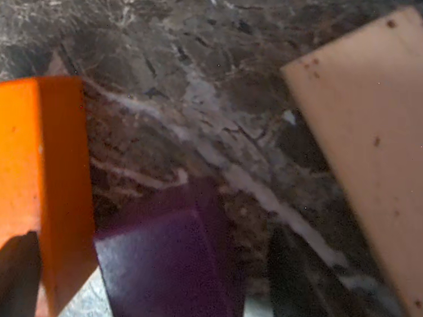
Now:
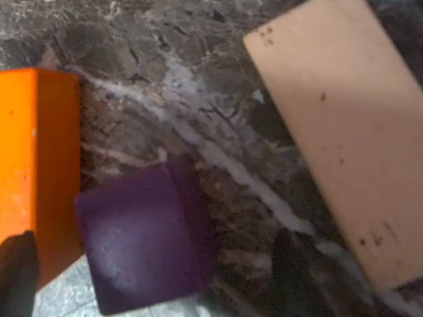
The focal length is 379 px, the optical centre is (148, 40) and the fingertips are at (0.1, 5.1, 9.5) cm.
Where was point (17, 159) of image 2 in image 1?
[24, 179]
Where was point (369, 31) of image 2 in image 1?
out of view
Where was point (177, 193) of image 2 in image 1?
[201, 222]
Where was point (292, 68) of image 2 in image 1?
[341, 106]
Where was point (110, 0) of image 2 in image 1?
[123, 5]
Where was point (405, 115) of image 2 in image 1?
out of view
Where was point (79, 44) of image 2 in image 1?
[90, 53]
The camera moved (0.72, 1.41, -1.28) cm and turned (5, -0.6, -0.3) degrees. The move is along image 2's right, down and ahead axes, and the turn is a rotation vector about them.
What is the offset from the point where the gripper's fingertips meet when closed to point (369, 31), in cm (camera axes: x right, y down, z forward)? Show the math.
Match in image 1: out of view, so can't triangulate
Depth ~ 8.8 cm
Right of the camera = (x - centre x) * depth / focal length = (369 - 148) * 8.8 / 379 = 5.1 cm
Down from the camera = (y - centre y) * depth / focal length = (31 - 40) * 8.8 / 379 = -0.2 cm
From the fingertips = (right, down, depth) - fingertips = (5.1, -0.2, 8.8) - (0.1, 5.1, 9.5) = (5.0, -5.3, -0.7) cm
Between the fingers? no
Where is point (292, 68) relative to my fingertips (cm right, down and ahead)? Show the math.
Match in image 1: (341, 106)
Lens distortion: small
With the camera's turn undone = (341, 106) rotated by (-5, 0.6, 0.3) degrees = (349, 142)
Disparity in y = 142 - 68 = 74 px
Pixels from centre = 142 - 40 = 102 px
Depth = (focal length * move down - pixels from centre * move ahead) / disparity = (379 * 1.41 - 102 * (-1.28)) / 74 = (534.39 - (-130.56)) / 74 = 664.95 / 74 = 9.0 cm
Right of the camera = (x - centre x) * depth / focal length = (292 - 148) * 9.0 / 379 = 3.4 cm
Down from the camera = (y - centre y) * depth / focal length = (68 - 40) * 9.0 / 379 = 0.7 cm
From the fingertips = (right, down, depth) - fingertips = (3.4, 0.7, 9.0) - (0.1, 5.1, 9.5) = (3.3, -4.4, -0.5) cm
Between the fingers? no
